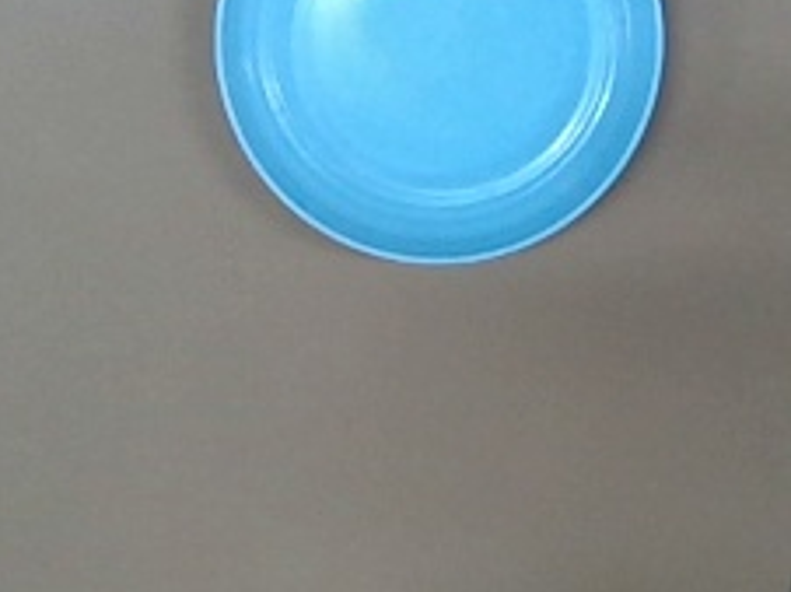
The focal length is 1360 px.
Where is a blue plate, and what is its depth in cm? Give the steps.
Pixel: (442, 36)
Edge pixels: (215, 40), (666, 40)
Apparent span = 666 - 215 = 451 px
Real span ≈ 20.1 cm
Distance = focal length * real span / apparent span = 1360 * 20.1 / 451 = 60.6 cm
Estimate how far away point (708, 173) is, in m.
0.641
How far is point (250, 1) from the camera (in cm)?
60.9
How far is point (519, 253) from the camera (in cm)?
64.3
